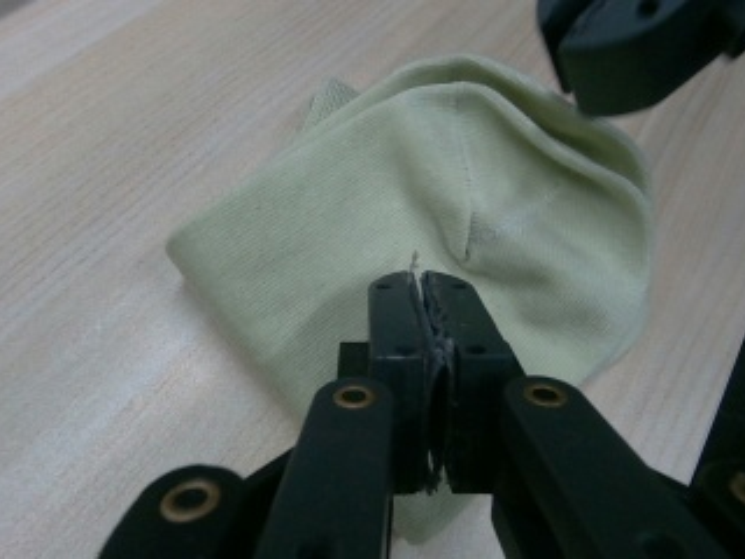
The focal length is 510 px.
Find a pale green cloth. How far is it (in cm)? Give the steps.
Position in the image: (450, 168)
Edges: (173, 256), (648, 204)
Apparent size = sqrt((648 - 173)^2 + (256 - 204)^2) = 478 px
Real size ≈ 9.9 cm
Distance = focal length * real size / apparent size = 510 * 9.9 / 478 = 10.6 cm
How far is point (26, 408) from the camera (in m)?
0.101
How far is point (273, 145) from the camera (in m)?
0.137
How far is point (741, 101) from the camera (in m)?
0.178
